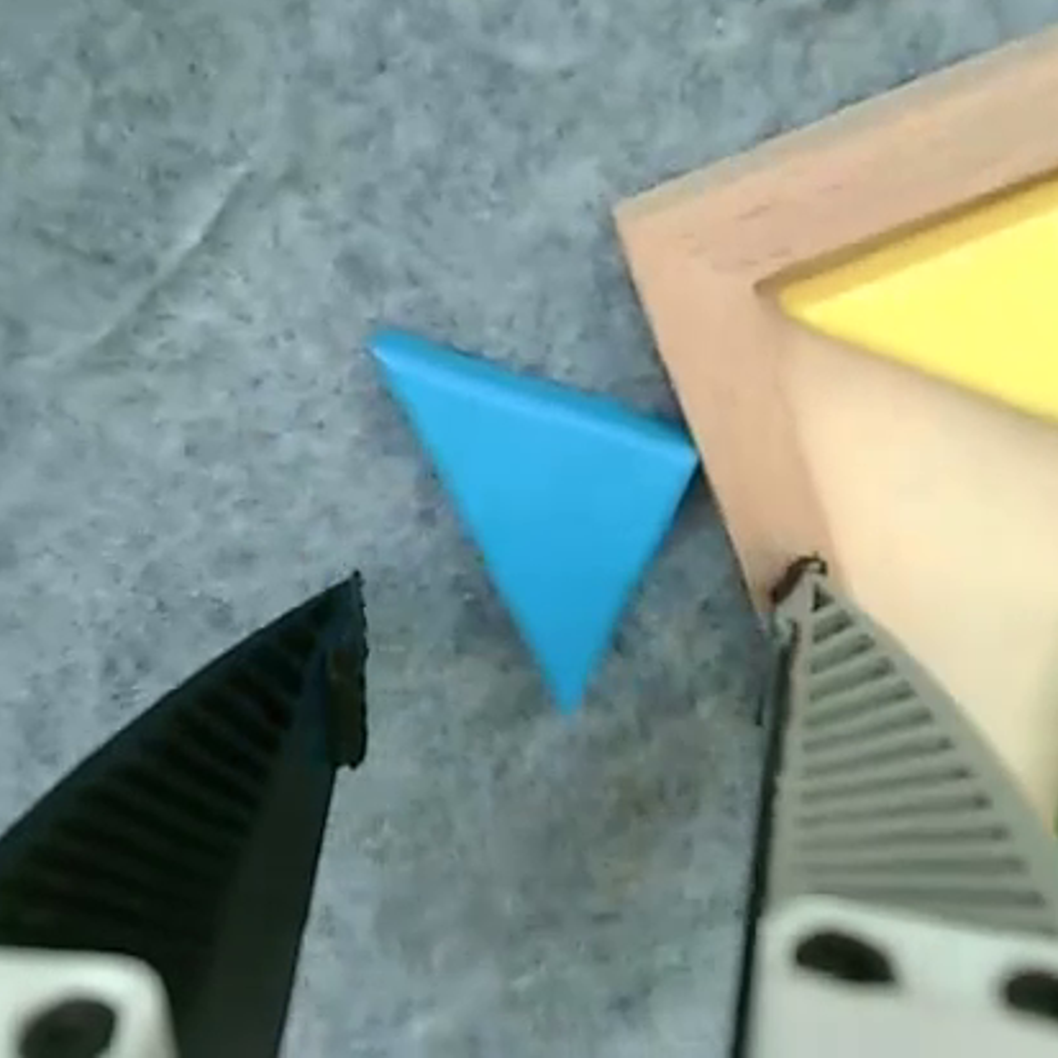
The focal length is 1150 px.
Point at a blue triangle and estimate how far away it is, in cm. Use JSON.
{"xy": [567, 482], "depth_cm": 11.7}
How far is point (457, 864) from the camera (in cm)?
14.8
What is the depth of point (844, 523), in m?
0.12
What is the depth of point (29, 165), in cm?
11.1
